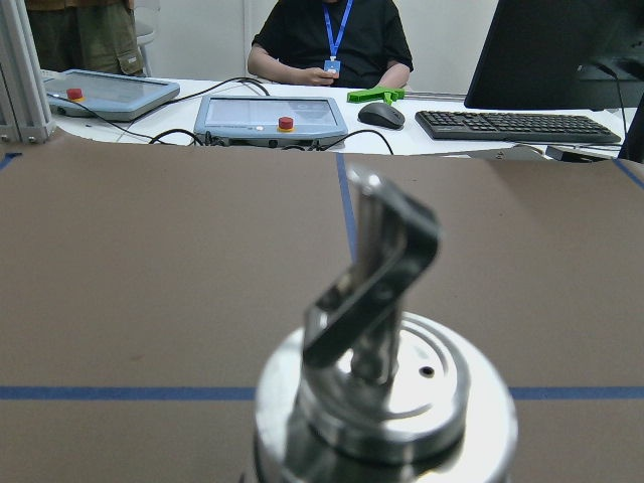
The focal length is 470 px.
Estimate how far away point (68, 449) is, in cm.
26.2
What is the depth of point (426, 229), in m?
0.138
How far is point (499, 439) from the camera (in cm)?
16.0
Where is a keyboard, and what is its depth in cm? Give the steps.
Location: (444, 125)
Edges: (419, 124), (608, 130)
Size in the image = √((608 - 419)² + (130 - 124)²) = 189 px
Real size ≈ 44.6 cm
Distance = focal length · real size / size in the image = 470 · 44.6 / 189 = 110.9 cm
